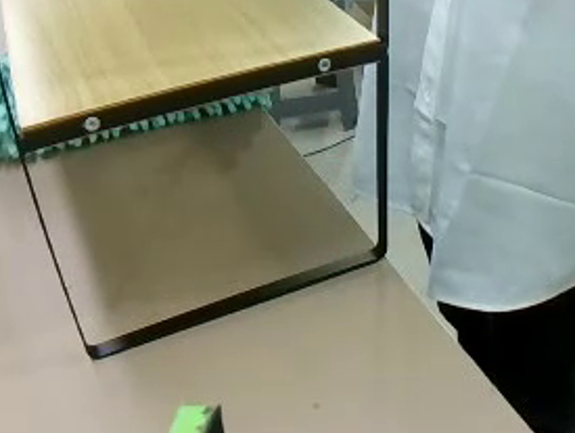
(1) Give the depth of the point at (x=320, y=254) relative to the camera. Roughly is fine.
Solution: 53 cm.
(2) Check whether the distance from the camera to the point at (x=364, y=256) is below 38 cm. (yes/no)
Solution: No.
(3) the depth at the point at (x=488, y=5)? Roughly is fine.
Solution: 57 cm.
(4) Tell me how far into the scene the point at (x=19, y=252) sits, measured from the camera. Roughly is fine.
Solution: 55 cm.
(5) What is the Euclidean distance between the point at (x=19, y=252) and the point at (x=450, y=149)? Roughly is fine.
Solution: 38 cm.
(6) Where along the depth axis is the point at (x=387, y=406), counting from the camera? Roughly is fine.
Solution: 42 cm.
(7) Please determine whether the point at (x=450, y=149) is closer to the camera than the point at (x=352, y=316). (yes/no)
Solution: No.
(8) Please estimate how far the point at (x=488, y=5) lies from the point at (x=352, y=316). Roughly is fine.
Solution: 28 cm.
